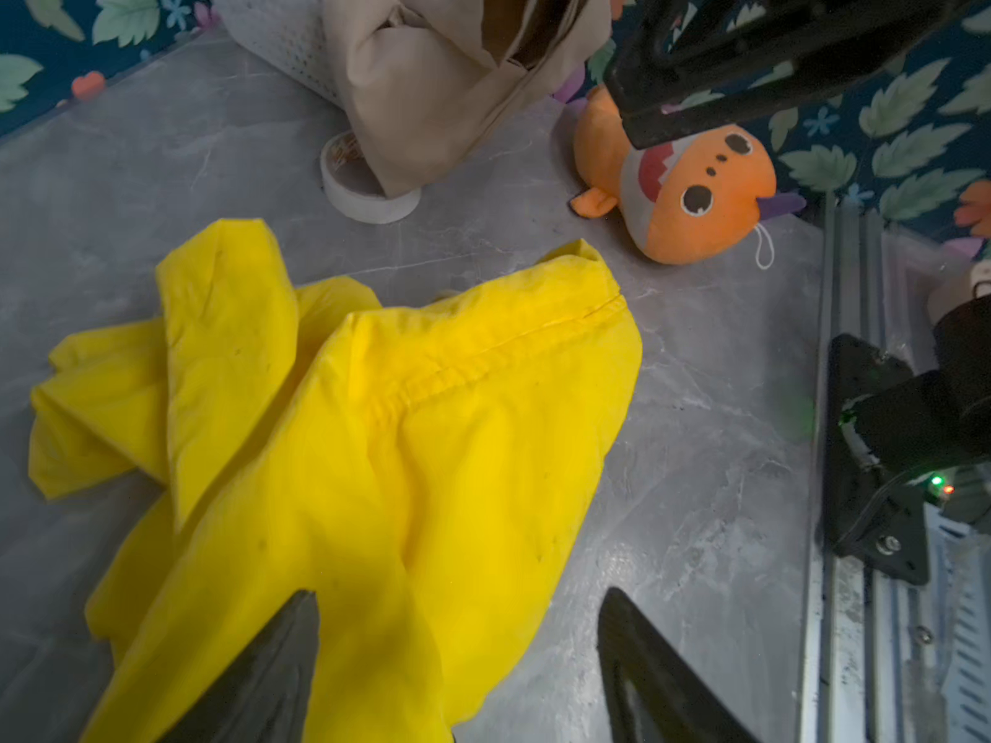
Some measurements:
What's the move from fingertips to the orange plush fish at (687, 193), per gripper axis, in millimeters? 194 mm to the right, 60 mm up and 309 mm forward from the fingertips.
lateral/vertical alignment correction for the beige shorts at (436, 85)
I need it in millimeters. Go 12 mm to the left and 126 mm up.
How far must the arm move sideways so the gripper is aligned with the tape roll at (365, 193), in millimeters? Just about 77 mm to the left.
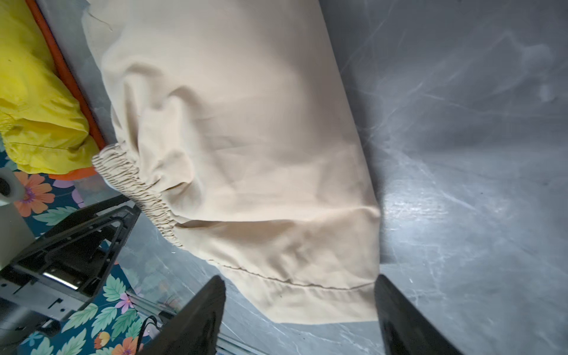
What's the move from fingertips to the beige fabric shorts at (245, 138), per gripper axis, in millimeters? 31 mm to the left, 48 mm up and 62 mm forward from the fingertips.
